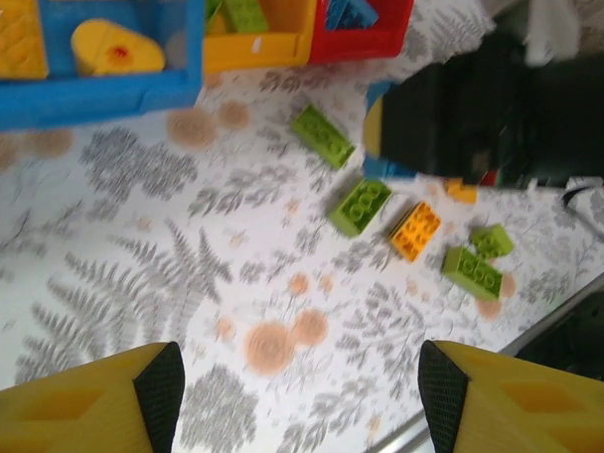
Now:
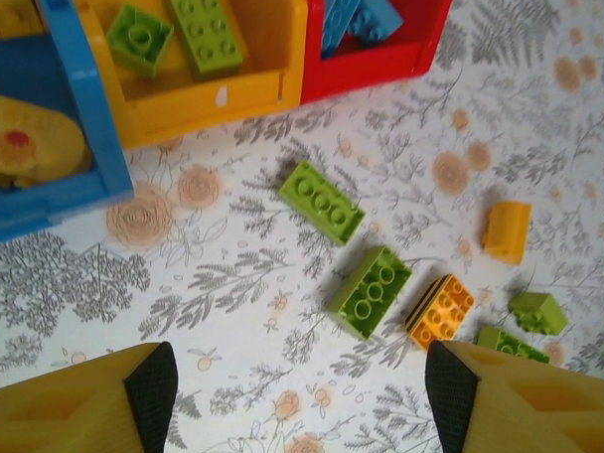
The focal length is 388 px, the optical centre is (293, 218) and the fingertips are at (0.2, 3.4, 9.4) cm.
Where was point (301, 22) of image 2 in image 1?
out of view
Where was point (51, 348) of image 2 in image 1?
[124, 211]
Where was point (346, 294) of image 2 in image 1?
[343, 201]
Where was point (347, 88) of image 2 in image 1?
[341, 57]
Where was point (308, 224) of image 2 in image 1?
[313, 153]
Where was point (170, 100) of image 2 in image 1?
[222, 41]
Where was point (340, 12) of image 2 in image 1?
[336, 4]
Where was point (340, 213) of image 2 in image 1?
[337, 145]
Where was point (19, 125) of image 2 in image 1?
[122, 43]
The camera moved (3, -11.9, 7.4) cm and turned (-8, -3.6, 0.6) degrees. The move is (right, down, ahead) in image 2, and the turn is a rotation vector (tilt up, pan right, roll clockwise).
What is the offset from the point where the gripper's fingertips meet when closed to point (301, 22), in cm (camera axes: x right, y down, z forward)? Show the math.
Same point in image 1: out of view, so can't triangulate
Estimated depth ≈ 22.5 cm
Right of the camera = (x - centre x) * depth / focal length = (301 - 293) * 22.5 / 388 = 0.5 cm
Down from the camera = (y - centre y) * depth / focal length = (22 - 218) * 22.5 / 388 = -11.4 cm
From the fingertips = (right, down, depth) - fingertips = (0.5, -11.4, 22.5) - (0.2, 3.4, 9.4) = (0.3, -14.8, 13.1) cm
Between the fingers? no
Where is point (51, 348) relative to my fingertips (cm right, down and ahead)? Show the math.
Same point in image 1: (124, 211)
Lens distortion: small
Corrected for the turn = (124, 211) rotated by (8, 3.6, -0.6) degrees = (150, 159)
Disparity in y = 159 - 348 = -189 px
Pixels from centre = 159 - 218 = -59 px
Depth = (focal length * move down - pixels from centre * move ahead) / disparity = (388 * (-11.9) - (-59) * 7.4) / (-189) = (-4617.2 - (-436.6)) / (-189) = -4180.6 / (-189) = 22.1 cm
Right of the camera ≈ -14.0 cm
Down from the camera ≈ 7.5 cm
From the fingertips = (right, down, depth) - fingertips = (-14.0, 7.5, 22.1) - (0.2, 3.4, 9.4) = (-14.2, 4.1, 12.7) cm
Between the fingers? no
